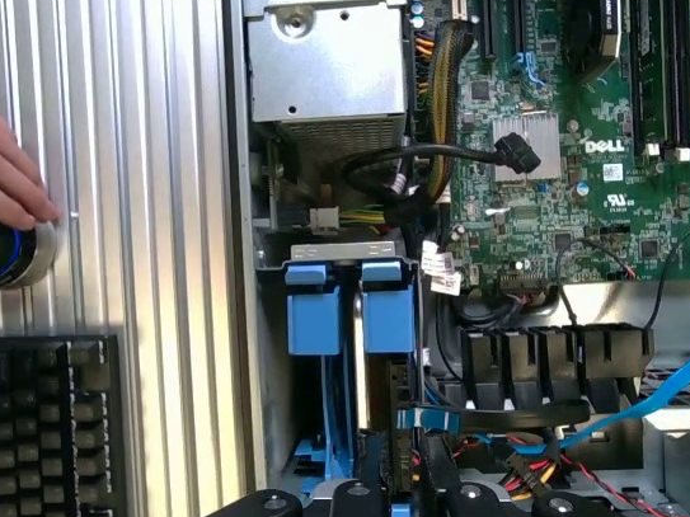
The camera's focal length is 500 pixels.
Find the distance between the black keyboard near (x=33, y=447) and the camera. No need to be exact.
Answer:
0.36 m
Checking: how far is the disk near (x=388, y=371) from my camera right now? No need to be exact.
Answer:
0.22 m
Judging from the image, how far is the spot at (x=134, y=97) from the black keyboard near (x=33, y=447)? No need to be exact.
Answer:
0.27 m
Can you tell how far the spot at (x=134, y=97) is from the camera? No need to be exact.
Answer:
0.39 m
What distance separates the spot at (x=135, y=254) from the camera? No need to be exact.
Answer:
0.39 m
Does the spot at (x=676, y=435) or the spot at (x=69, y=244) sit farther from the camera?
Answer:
the spot at (x=69, y=244)
